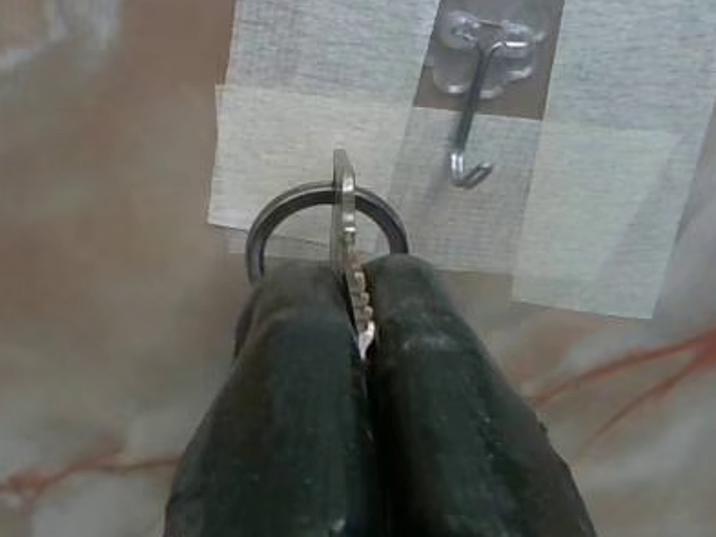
What distance separates the spot at pixel x=28, y=497 from the camera?
=> 6.7 inches
Please report the distance between the lens and the spot at pixel x=645, y=137.
=> 5.7 inches
Find the depth of the spot at pixel x=636, y=292.
=> 6.5 inches
Find the distance between the spot at pixel x=119, y=375 and the camera.
=> 6.2 inches
Which is farther from the spot the photo was taken from, the spot at pixel x=356, y=421 or the spot at pixel x=598, y=144?
=> the spot at pixel x=598, y=144
